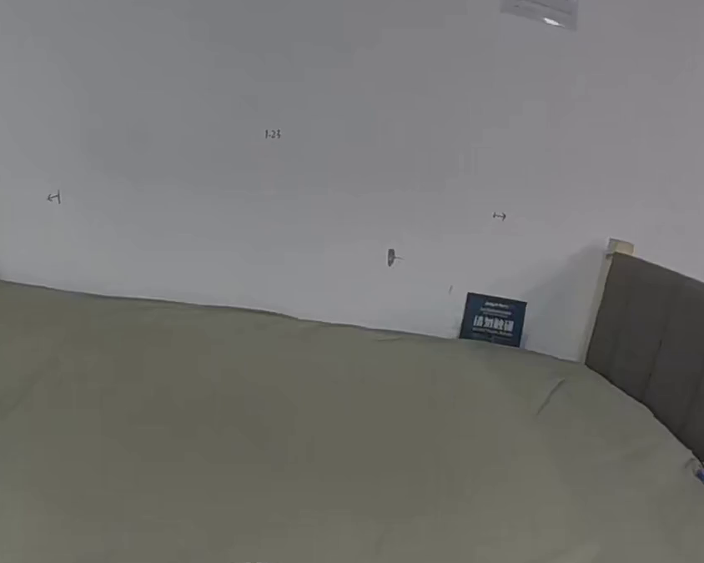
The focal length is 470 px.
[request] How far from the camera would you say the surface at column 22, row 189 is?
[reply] 119.1 cm.
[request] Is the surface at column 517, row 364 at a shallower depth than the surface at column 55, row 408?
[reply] No.
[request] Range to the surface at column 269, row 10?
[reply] 112.5 cm.
